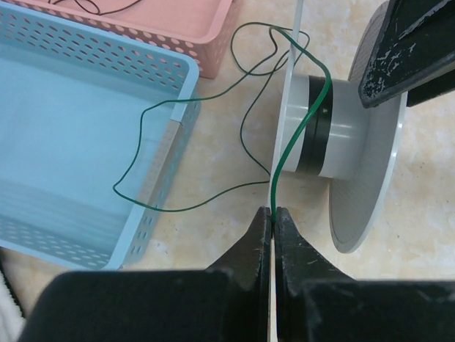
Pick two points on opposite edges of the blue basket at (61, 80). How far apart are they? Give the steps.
Real span ≈ 21.2 cm
Opposite edges: (16, 250), (83, 25)
Apparent span = √((83 − 16)² + (250 − 25)²) = 235 px
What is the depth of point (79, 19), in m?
0.311
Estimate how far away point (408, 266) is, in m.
0.341
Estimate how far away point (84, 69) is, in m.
0.380
